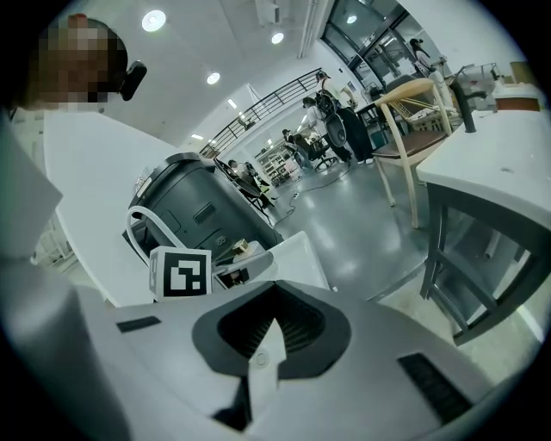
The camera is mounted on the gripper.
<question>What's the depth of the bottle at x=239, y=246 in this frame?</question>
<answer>~24.3 centimeters</answer>
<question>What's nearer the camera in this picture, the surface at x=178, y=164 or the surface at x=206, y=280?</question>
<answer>the surface at x=206, y=280</answer>
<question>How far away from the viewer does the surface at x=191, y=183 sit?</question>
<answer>~57.3 centimeters</answer>
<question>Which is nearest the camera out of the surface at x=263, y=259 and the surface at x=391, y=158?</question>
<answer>the surface at x=263, y=259</answer>
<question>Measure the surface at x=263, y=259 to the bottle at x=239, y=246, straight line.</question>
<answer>~5.4 centimeters</answer>
